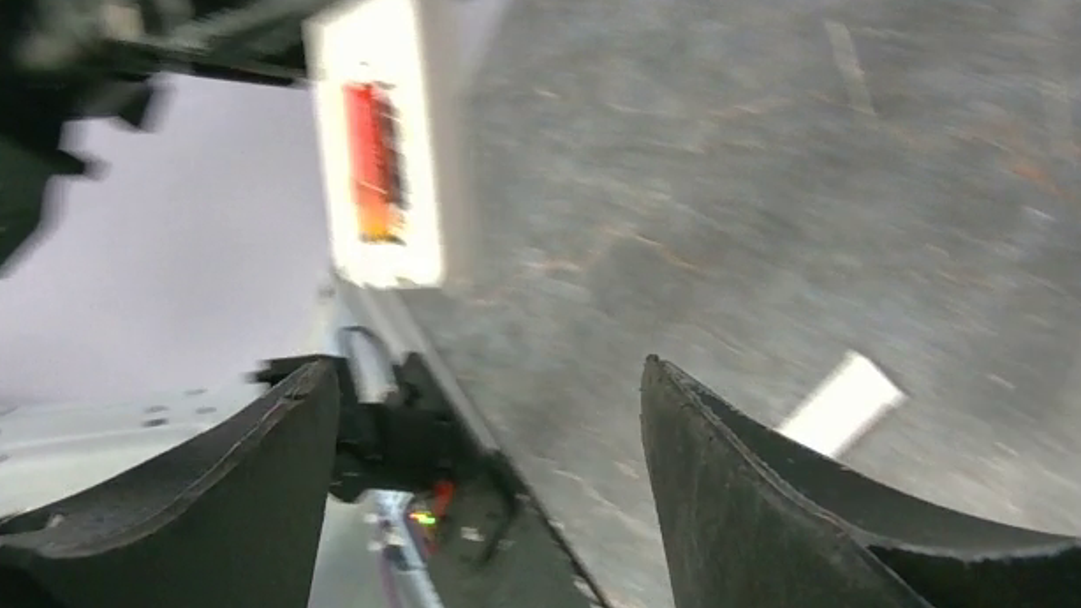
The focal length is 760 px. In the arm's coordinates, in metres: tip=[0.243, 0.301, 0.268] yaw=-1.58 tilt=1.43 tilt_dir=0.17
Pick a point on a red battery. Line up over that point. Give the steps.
Red battery: at (368, 161)
Where the gripper would land: (999, 514)
Error right in the picture ≈ -0.043 m
Error up in the picture ≈ 0.072 m
Picture right, in the arm's axes = (cos(yaw), sin(yaw)) = (cos(-1.58), sin(-1.58)) = (-0.009, -1.000)
Picture up, in the arm's axes = (-sin(yaw), cos(yaw)) = (1.000, -0.009)
Move = error right * picture right + error up * picture up = -0.043 * (-0.009, -1.000) + 0.072 * (1.000, -0.009) = (0.072, 0.042) m
New position = tip + move = (0.243, 0.301) + (0.072, 0.042) = (0.315, 0.343) m
Length of the move = sqrt(0.072^2 + 0.042^2) = 0.083 m
Lined up before moving (within 0.02 m)? 0.083 >= 0.02, so no
